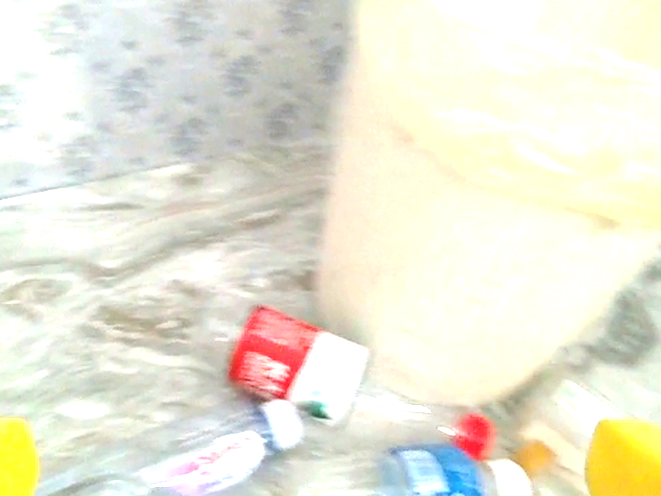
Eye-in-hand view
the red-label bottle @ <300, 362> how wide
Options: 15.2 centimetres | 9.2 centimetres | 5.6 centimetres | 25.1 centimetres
5.6 centimetres
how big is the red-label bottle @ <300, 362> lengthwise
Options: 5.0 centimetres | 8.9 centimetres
8.9 centimetres
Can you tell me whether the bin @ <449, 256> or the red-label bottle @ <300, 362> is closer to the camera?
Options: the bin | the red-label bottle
the bin
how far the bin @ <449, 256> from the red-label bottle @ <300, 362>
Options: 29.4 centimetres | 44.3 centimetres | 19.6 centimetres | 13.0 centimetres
13.0 centimetres
